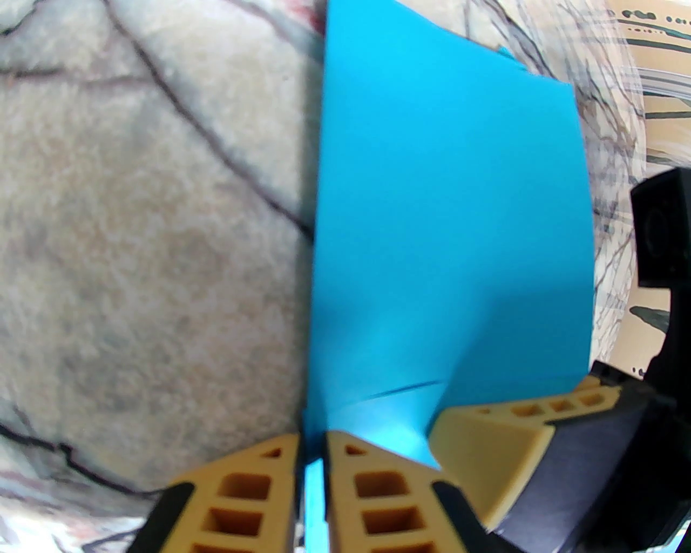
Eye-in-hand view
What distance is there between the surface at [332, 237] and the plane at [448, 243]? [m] 0.035 m
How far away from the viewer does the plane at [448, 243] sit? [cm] 9.2 cm
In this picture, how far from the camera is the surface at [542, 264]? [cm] 9.8 cm
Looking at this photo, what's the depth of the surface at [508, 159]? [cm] 9.4 cm
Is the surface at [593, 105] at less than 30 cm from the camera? yes
